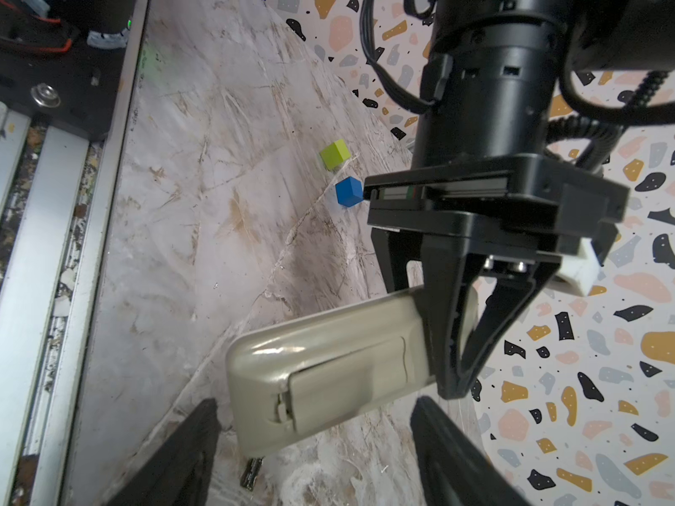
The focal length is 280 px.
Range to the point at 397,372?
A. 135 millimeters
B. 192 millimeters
A
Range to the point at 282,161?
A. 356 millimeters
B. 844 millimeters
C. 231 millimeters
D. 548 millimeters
A
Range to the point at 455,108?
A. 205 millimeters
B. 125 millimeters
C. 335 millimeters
B
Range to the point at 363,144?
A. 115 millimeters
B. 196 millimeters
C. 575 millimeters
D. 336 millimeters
C
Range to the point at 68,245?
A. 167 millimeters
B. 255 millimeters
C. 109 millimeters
A
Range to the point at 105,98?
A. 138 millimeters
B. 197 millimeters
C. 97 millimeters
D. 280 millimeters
B
